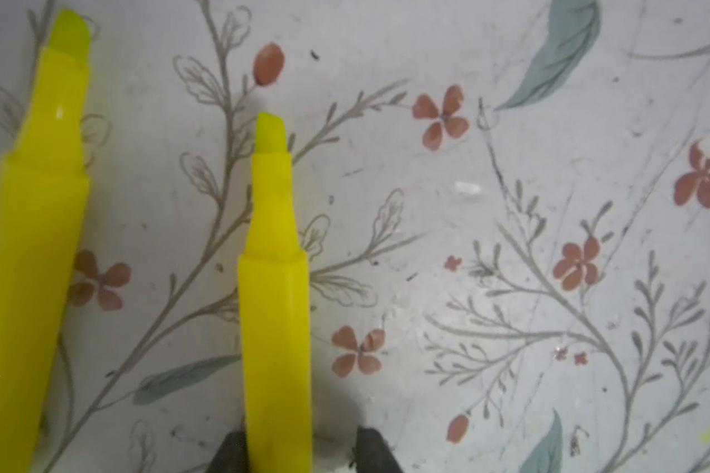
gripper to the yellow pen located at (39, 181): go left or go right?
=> Left
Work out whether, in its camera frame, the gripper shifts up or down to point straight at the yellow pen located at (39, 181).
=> Up
